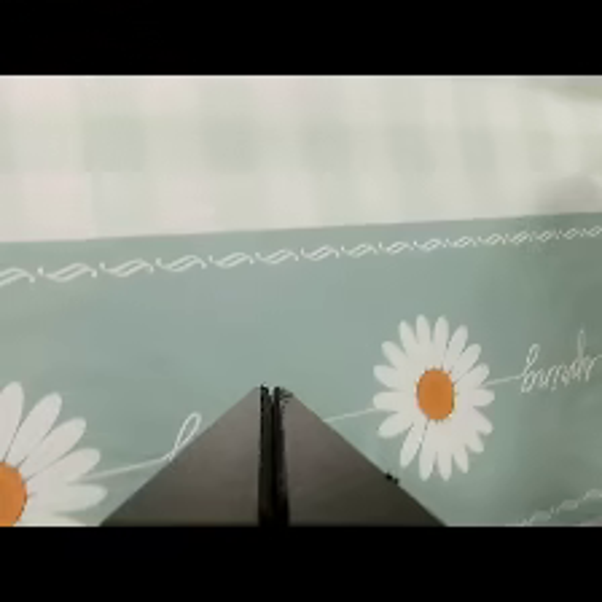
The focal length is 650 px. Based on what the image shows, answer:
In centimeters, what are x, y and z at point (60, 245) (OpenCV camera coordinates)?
(-12.4, -3.7, 36.3)

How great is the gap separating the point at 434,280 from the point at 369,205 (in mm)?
79

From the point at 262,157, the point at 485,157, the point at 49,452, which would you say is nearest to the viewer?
the point at 49,452

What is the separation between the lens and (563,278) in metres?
0.57

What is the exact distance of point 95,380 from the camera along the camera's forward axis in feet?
1.19

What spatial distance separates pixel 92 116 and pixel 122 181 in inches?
1.62

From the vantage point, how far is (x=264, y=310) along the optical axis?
0.42 metres

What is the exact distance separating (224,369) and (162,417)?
0.161ft

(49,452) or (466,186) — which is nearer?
(49,452)

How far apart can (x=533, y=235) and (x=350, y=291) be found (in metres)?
0.21

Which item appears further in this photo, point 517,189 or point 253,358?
point 517,189

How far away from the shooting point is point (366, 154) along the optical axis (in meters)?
0.48

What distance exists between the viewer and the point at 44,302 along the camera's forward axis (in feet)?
1.16

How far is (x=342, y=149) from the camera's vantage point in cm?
47.0

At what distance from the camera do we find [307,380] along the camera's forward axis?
0.43m

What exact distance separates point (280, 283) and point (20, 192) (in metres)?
0.17

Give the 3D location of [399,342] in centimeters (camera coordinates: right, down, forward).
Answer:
(8.6, 2.3, 47.1)

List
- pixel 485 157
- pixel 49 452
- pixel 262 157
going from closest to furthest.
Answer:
pixel 49 452
pixel 262 157
pixel 485 157

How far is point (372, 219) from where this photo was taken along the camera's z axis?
47.5cm

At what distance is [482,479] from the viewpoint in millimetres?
491

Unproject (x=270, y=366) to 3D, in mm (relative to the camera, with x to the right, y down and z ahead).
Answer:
(-7, 36, 416)

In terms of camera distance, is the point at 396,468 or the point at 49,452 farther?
the point at 396,468
